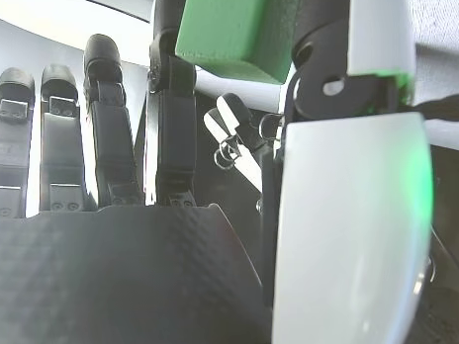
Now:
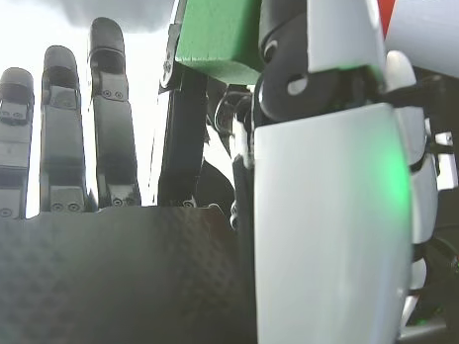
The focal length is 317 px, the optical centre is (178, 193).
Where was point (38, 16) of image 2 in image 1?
out of view
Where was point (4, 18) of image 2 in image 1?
out of view
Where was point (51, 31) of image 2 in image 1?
out of view
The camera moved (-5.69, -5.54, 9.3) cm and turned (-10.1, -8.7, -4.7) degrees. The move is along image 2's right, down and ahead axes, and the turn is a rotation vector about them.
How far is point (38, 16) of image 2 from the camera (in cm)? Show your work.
Match in image 1: out of view, so can't triangulate
Depth ≈ 26.2 cm
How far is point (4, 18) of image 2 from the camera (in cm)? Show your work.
Match in image 1: out of view, so can't triangulate
Depth ≈ 24.9 cm
